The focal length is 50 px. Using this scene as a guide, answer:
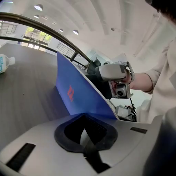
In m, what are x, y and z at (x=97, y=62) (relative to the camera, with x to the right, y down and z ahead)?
(0.248, -0.647, 1.241)

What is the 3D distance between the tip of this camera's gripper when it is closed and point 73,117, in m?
0.038

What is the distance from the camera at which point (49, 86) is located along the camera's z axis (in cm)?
19.0

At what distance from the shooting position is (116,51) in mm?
2814

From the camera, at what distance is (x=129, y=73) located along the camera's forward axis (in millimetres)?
132

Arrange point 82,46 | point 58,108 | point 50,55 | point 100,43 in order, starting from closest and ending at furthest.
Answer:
point 58,108 < point 50,55 < point 100,43 < point 82,46

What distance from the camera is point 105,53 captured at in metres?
3.123

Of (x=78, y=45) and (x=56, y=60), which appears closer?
(x=56, y=60)

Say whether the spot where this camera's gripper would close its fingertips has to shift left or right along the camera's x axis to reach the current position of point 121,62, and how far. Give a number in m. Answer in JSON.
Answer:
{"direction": "right", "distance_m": 0.104}

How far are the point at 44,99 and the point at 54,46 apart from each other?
7.419 meters

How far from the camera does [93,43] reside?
330.7 centimetres

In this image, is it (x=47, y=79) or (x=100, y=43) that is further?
(x=100, y=43)

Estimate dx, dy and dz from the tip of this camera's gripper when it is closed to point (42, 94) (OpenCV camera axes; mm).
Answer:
(-159, -28, 34)

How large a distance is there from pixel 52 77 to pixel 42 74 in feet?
0.173

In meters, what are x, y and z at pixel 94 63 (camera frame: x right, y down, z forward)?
(0.181, -0.603, 1.214)

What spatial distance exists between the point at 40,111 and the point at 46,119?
2.9cm

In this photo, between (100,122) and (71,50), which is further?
(71,50)

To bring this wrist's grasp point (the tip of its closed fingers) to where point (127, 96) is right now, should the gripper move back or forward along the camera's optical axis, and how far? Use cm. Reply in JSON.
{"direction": "forward", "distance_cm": 2.7}

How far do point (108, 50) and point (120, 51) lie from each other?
814 mm

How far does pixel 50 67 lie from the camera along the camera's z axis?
285 millimetres

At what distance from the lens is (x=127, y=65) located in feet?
0.420

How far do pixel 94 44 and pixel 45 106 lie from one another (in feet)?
15.498

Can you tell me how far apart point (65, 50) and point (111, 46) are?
14.695 ft

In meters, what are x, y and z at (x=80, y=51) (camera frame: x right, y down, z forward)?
(-0.136, -0.697, 0.839)

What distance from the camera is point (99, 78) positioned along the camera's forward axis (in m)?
0.085

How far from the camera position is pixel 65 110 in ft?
0.563

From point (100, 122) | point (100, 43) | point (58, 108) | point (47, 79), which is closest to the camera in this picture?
point (100, 122)
